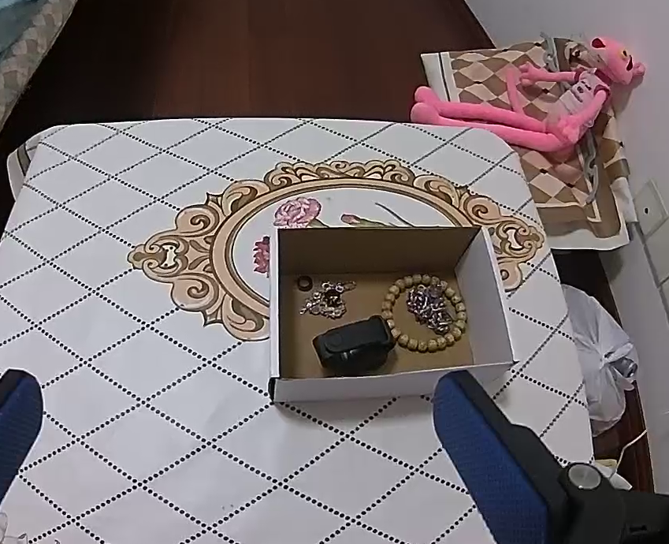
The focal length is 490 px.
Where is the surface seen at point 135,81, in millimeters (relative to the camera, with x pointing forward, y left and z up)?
(1186, 539, 532)

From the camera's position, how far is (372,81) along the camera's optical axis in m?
1.28

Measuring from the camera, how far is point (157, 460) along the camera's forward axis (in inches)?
13.22

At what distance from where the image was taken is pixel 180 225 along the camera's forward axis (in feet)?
1.45

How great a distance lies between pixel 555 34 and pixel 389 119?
1.633ft

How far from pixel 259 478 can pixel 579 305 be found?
0.71 metres

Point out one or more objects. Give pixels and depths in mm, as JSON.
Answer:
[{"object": "box", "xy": [388, 388], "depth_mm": 356}]

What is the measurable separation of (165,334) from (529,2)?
1225mm

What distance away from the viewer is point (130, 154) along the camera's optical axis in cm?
48.0

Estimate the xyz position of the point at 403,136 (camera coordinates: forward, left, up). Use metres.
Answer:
(0.536, -0.083, 0.152)

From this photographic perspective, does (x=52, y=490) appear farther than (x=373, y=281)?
No

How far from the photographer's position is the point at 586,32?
34.42 inches

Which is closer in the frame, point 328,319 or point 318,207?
point 328,319

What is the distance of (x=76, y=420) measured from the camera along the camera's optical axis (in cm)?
33.8

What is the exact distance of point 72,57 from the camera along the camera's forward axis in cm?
121.8

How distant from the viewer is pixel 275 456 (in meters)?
0.35

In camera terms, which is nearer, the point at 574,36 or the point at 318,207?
the point at 318,207

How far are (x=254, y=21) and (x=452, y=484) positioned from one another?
4.748ft
